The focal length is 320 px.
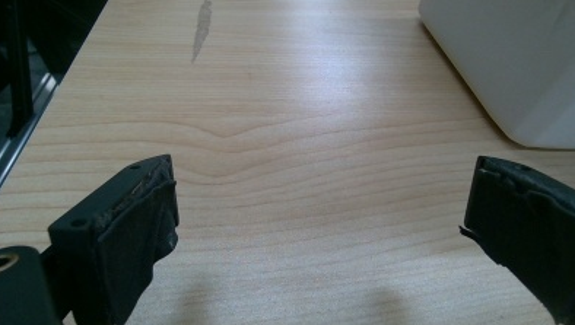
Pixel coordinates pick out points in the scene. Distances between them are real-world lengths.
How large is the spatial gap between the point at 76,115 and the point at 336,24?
0.648 ft

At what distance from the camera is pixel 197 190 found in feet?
0.458

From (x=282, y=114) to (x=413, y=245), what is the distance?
0.313 feet

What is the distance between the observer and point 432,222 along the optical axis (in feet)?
0.460

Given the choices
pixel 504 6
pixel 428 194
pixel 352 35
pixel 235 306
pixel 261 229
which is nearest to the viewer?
pixel 235 306

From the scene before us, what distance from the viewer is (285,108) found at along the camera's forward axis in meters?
0.182

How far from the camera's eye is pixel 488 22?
185mm

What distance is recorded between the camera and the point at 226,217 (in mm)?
133

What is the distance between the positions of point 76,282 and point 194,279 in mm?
58

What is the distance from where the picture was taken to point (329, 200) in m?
0.143

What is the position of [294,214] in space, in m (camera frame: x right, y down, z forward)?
(0.003, 0.023, 0.136)

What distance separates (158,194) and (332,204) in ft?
0.270

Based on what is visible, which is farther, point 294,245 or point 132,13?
point 132,13

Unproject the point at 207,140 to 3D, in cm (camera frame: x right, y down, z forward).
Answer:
(-4.0, -1.1, 16.0)

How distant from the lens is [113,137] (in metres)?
0.155

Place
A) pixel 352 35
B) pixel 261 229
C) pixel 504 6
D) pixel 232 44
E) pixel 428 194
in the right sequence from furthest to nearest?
pixel 352 35, pixel 232 44, pixel 504 6, pixel 428 194, pixel 261 229

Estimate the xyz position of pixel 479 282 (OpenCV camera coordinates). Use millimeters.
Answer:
(76, 47, 124)

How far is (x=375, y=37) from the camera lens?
250 mm

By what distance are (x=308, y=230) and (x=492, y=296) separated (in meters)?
0.075

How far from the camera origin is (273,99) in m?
0.186

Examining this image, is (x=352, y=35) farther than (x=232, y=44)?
Yes

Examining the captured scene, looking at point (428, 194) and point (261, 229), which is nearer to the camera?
point (261, 229)

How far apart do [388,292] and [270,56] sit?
165 mm
